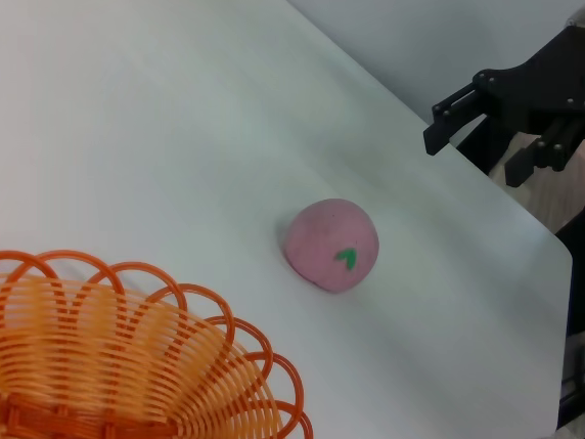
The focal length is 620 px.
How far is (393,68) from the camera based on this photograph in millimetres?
786

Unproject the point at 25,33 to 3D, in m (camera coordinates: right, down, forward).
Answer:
(-0.182, -0.127, 0.423)

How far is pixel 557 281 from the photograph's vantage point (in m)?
0.657

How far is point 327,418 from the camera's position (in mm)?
335

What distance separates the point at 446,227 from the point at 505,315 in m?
0.100

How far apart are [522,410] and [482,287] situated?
12.7cm

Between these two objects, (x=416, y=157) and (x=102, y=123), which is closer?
(x=102, y=123)

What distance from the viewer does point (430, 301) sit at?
0.484 metres

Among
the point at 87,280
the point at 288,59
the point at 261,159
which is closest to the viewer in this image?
the point at 87,280

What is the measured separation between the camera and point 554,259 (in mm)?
699

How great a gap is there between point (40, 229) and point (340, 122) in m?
0.377

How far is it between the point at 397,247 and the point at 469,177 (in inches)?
10.09

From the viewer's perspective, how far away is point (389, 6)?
757 mm

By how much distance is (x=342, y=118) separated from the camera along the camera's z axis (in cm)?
63.9

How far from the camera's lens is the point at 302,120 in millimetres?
580

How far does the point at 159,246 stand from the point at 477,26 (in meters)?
0.527

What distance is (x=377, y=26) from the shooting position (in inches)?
30.41

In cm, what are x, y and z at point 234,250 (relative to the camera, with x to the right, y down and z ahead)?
(-3.6, 1.9, 38.9)

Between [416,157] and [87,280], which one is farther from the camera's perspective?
[416,157]

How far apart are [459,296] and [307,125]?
20.4cm

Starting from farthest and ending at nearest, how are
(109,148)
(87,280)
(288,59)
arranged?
(288,59) → (109,148) → (87,280)

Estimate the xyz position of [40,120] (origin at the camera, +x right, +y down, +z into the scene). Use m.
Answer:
(-0.150, -0.059, 0.369)

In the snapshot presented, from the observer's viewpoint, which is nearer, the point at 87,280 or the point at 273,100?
the point at 87,280
